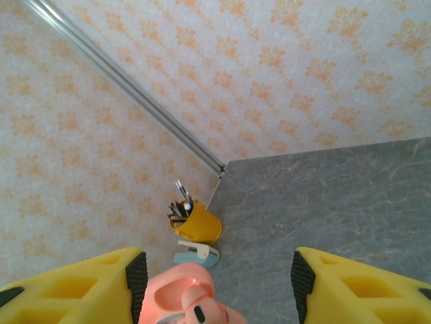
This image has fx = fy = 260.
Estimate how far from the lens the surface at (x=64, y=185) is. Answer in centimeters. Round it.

Approximately 65 cm

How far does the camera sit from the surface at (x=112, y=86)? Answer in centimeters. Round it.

Approximately 76 cm

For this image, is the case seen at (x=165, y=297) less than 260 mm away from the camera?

Yes

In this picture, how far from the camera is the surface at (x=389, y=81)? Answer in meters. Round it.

Approximately 0.45 m

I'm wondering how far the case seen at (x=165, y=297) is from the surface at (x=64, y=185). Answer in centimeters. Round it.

Approximately 64 cm

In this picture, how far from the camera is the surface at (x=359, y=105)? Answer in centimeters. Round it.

Approximately 52 cm

